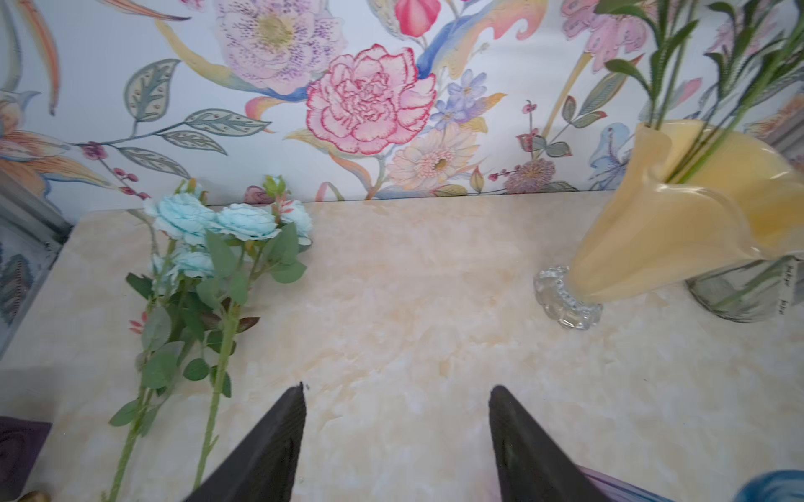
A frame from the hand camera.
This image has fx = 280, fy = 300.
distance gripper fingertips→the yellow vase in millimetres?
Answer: 259
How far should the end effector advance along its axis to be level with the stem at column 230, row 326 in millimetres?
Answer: 157
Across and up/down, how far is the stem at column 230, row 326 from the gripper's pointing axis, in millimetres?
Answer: 169 to the left, 110 down
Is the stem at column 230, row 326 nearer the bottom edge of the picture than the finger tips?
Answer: no
